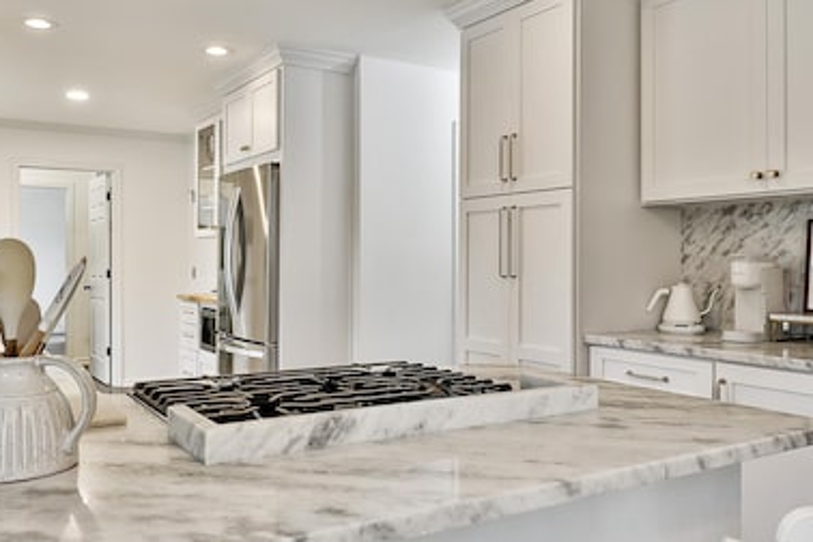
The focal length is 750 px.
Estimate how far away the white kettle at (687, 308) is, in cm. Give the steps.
Opposite edges: (646, 307), (715, 307)
True size: about 26.6 cm
Apparent size = 715 - 646 = 69 px
Distance from the camera = focal length * true size / apparent size = 750 * 26.6 / 69 = 289.1 cm
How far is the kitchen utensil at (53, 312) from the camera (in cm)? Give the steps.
Opposite edges: (86, 258), (25, 356)
True size: about 16.0 cm
Apparent size = sqrt((86 - 25)^2 + (356 - 258)^2) = 115 px
Distance from the camera = focal length * true size / apparent size = 750 * 16.0 / 115 = 104.3 cm
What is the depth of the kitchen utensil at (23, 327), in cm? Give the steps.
Opposite edges: (34, 299), (10, 355)
True size: about 8.2 cm
Apparent size = sqrt((34 - 10)^2 + (355 - 299)^2) = 61 px
Distance from the camera = focal length * true size / apparent size = 750 * 8.2 / 61 = 100.8 cm
